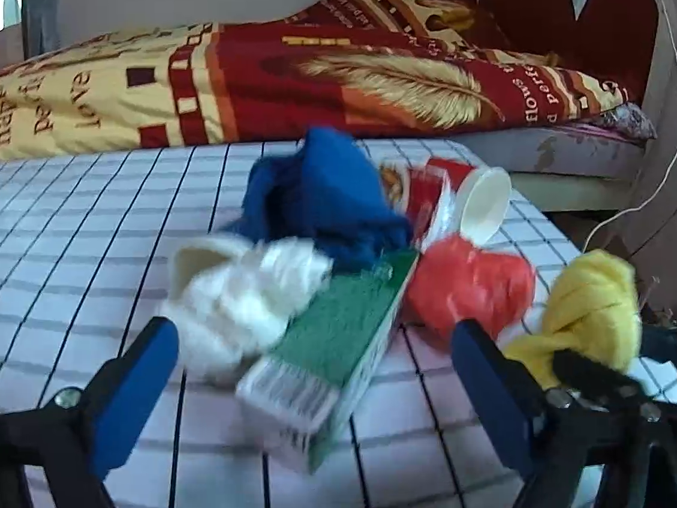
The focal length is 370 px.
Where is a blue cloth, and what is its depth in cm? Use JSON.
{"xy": [322, 197], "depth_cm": 16.5}
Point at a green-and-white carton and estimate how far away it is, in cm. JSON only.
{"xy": [340, 352], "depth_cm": 14.9}
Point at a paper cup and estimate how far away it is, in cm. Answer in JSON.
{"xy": [487, 197], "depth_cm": 28.9}
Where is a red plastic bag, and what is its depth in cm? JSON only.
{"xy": [472, 286], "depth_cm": 19.1}
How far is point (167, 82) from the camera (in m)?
0.470
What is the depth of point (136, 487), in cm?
12.8
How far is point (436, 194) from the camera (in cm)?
21.2
